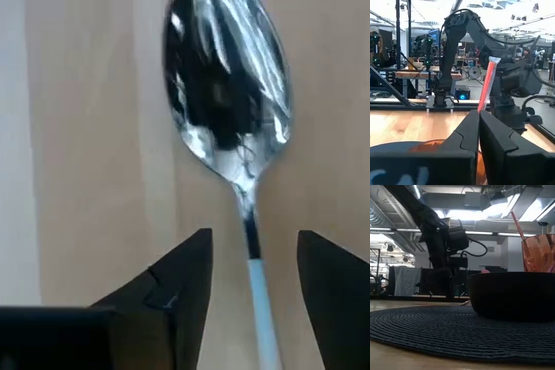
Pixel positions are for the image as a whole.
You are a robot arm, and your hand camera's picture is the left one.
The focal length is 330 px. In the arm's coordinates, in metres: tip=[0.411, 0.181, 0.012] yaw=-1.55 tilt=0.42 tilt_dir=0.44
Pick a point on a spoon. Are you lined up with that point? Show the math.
Spoon: pixel (227, 98)
Spot straight below the gripper: (260, 239)
Gap right in the picture ≈ -0.010 m
Gap up in the picture ≈ 0.052 m
Picture right, in the arm's axes = (cos(yaw), sin(yaw)) = (cos(-1.55), sin(-1.55)) = (0.021, -1.000)
Picture up, in the arm's axes = (-sin(yaw), cos(yaw)) = (1.000, 0.021)
Move = gap right · picture right + gap up · picture up = -0.010 · (0.021, -1.000) + 0.052 · (1.000, 0.021) = (0.052, 0.011) m
Goal = tip + move = (0.411, 0.181) + (0.052, 0.011) = (0.463, 0.192) m
Distance to move = √(0.052² + 0.011²) = 0.053 m
Lined up (within 0.02 m)? 0.053 ≥ 0.02, so no
